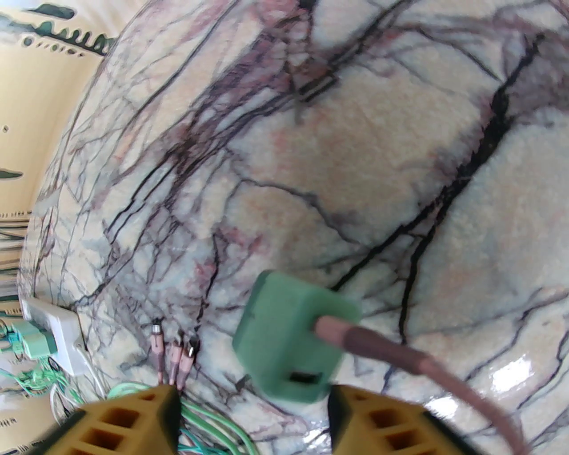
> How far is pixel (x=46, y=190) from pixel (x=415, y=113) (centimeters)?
46.4
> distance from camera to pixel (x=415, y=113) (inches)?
4.0
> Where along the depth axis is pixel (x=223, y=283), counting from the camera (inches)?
6.4
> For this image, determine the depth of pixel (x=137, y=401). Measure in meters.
0.072
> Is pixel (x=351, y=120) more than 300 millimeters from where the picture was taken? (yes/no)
no
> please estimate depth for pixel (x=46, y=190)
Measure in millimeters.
363
